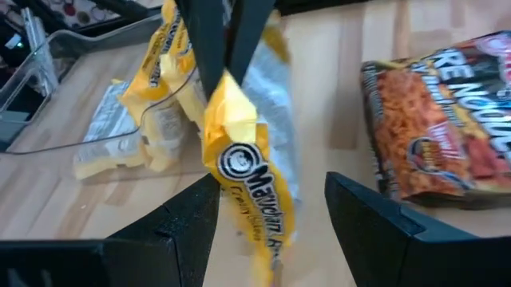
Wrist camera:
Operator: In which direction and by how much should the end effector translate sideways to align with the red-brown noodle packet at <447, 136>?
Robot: right by 4.3 inches
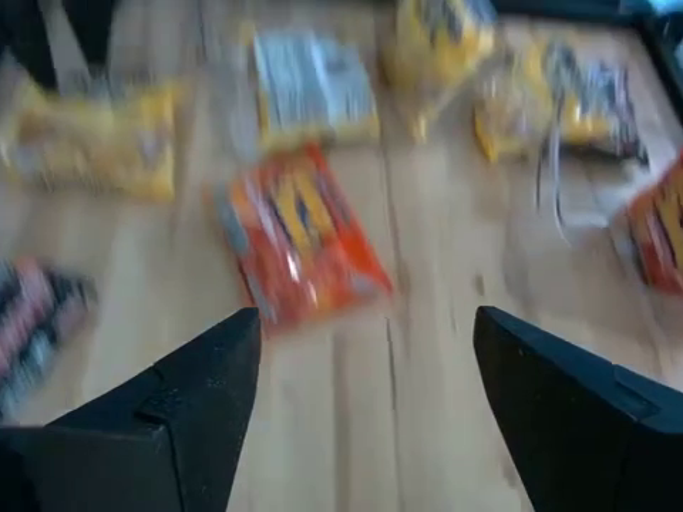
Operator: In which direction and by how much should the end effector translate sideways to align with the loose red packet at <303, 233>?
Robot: left by 1.4 inches
